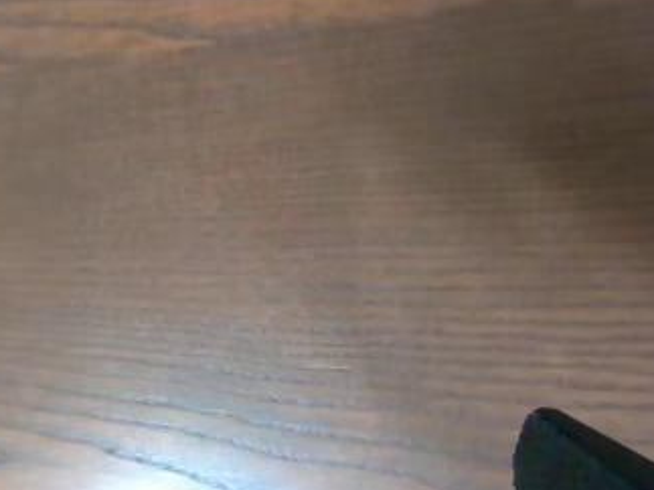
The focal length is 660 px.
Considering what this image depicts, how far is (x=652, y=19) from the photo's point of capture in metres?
0.246

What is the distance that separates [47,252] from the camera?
27.4cm

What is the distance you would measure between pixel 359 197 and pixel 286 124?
42 mm

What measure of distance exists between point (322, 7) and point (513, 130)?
8.9 cm

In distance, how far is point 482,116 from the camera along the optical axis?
250mm

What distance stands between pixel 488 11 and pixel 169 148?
13.4 centimetres

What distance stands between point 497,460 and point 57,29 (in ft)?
0.843

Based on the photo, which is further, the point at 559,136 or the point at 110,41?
the point at 110,41

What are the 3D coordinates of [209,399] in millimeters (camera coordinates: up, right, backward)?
(-60, -46, -252)

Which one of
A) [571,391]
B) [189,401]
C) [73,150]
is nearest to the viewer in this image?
[571,391]

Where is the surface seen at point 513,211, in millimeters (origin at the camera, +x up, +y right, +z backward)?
(12, 62, -244)

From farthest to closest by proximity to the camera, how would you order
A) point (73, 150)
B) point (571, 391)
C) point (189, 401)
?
point (73, 150)
point (189, 401)
point (571, 391)

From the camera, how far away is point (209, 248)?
0.261 meters

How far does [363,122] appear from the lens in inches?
10.16

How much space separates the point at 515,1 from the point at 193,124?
5.15 inches

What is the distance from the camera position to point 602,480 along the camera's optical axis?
8.4 centimetres

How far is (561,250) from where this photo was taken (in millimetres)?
239

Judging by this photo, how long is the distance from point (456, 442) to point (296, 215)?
0.097m

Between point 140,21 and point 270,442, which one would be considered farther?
point 140,21

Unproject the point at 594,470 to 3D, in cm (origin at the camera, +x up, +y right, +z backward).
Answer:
(-2.6, 3.1, -8.6)

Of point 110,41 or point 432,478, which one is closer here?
point 432,478

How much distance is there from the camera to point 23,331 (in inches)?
10.63

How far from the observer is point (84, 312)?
0.266 metres
